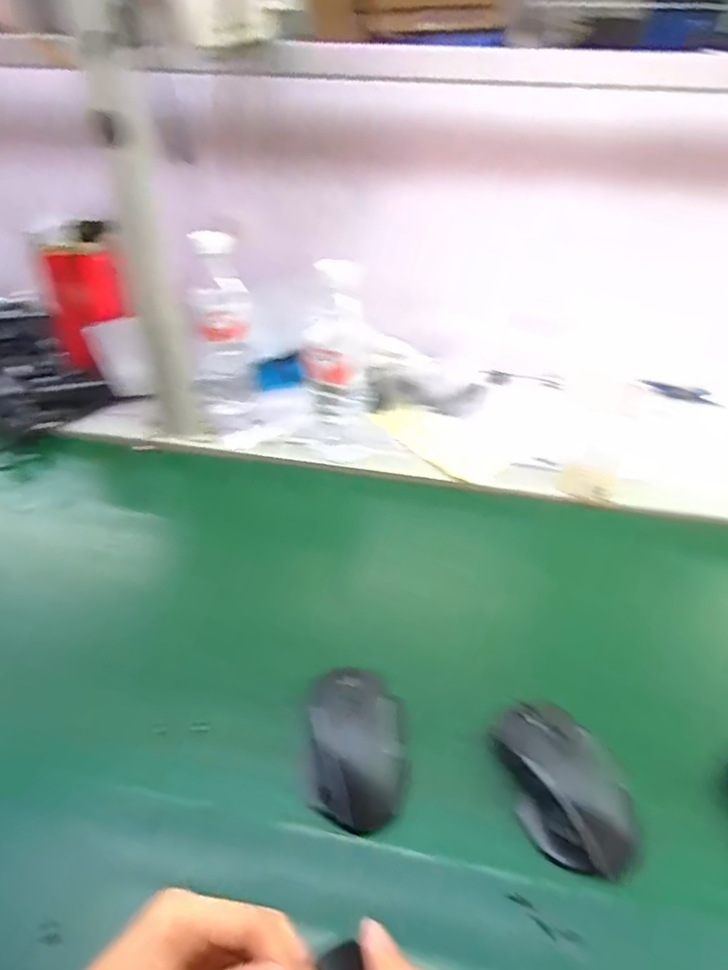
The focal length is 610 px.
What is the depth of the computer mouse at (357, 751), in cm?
43.8
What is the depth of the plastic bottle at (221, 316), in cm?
77.3
